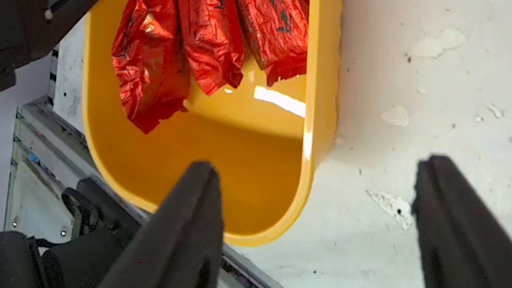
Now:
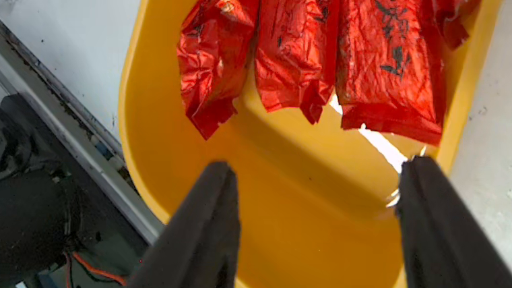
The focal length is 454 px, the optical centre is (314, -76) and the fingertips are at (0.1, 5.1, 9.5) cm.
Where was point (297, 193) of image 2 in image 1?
[249, 157]
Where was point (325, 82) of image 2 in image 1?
[235, 52]
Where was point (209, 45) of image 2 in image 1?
[136, 60]
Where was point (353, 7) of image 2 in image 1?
out of view
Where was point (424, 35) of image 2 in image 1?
out of view
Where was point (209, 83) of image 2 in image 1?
[140, 89]
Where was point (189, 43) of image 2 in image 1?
[120, 62]
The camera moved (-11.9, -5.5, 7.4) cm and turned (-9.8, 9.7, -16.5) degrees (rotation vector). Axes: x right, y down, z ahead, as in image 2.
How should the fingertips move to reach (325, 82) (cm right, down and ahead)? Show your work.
Match in image 1: (235, 52)
Lens distortion: small
Without the rotation = (235, 52) rotated by (9.8, -9.7, 16.5) degrees = (134, -63)
Shift in x = 134 - 325 = -191 px
Pixels from centre = 134 - 314 = -180 px
Depth = (focal length * move right - pixels from centre * move ahead) / shift = (454 * (-11.9) - (-180) * 7.4) / (-191) = (-5402.6 - (-1332)) / (-191) = -4070.6 / (-191) = 21.3 cm
Right of the camera ≈ 0.5 cm
Down from the camera ≈ 6.9 cm
Offset = (right, down, depth) - fingertips = (0.5, 6.9, 21.3) - (0.1, 5.1, 9.5) = (0.4, 1.8, 11.8) cm
Between the fingers? no
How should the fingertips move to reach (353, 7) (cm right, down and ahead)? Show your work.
Match in image 1: out of view, so can't triangulate
Depth by eye ≈ 22.0 cm
Right of the camera ≈ 1.9 cm
Down from the camera ≈ 3.7 cm
Offset = (right, down, depth) - fingertips = (1.9, 3.7, 22.0) - (0.1, 5.1, 9.5) = (1.8, -1.4, 12.5) cm
Between the fingers? no
